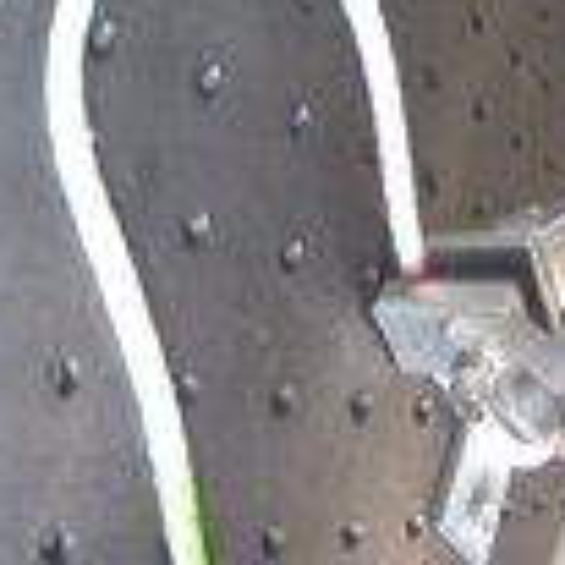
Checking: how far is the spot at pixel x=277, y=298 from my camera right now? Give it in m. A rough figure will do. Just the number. 0.14
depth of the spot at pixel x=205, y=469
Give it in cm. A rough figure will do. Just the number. 13
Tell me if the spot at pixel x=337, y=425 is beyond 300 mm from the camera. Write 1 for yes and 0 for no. 0
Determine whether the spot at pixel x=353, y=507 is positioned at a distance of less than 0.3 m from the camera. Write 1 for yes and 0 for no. 1
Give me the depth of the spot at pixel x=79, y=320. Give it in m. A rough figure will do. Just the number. 0.12
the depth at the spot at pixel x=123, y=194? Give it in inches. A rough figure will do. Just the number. 5
